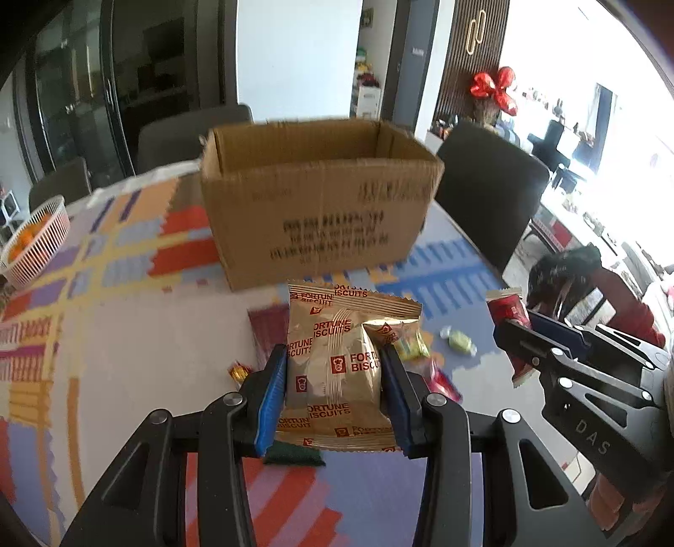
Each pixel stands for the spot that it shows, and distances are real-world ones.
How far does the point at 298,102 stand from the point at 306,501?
149.2 cm

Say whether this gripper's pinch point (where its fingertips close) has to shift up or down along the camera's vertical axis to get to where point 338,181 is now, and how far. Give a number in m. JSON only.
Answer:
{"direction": "up", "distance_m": 0.126}

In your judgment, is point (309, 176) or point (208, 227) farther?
point (208, 227)

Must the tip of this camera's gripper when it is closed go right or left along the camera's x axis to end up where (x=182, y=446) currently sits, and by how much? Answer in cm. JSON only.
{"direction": "left", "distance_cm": 4.9}

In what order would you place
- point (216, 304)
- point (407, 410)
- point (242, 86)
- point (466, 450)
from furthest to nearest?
point (242, 86), point (216, 304), point (407, 410), point (466, 450)

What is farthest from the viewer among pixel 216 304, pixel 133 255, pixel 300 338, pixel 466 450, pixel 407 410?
pixel 133 255

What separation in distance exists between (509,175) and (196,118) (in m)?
0.915

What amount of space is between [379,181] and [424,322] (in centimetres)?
16.6

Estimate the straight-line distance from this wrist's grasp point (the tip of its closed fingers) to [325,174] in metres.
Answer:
0.147

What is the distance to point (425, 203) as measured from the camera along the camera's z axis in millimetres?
261

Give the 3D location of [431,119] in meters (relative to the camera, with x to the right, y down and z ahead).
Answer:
(0.959, -1.645, 2.037)

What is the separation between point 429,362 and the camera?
0.793ft

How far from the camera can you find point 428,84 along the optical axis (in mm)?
1866

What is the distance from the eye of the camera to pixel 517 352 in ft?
0.395

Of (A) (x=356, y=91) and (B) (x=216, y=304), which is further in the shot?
(A) (x=356, y=91)

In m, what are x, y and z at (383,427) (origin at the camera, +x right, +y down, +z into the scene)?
(0.021, 0.060, 0.097)

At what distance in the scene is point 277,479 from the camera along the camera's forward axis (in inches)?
6.77

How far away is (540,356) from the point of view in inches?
4.03

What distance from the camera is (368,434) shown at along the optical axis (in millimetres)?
98

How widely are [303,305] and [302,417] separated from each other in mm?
52

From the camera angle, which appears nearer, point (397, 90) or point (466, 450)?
point (466, 450)

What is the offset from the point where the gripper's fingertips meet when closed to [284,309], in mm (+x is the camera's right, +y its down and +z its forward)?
(-53, -10, 146)

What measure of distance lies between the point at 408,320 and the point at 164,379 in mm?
246

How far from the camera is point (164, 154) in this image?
56.9 cm

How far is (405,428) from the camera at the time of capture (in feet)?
0.235

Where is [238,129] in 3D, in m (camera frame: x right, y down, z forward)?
(-0.119, -0.195, 0.264)

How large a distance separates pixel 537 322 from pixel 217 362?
28.2 cm
